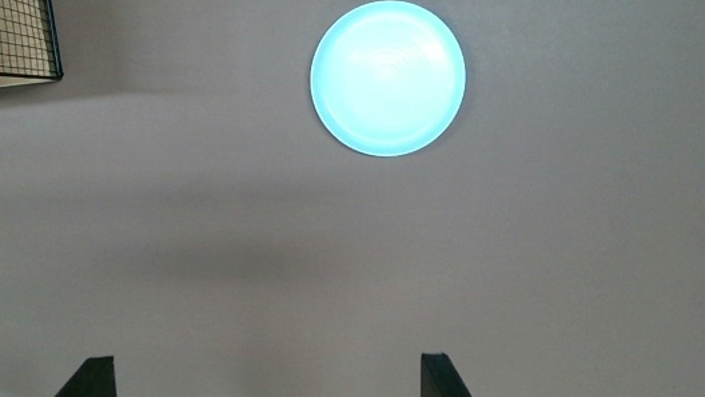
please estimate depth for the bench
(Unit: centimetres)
can't see any bench

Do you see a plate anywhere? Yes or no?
yes

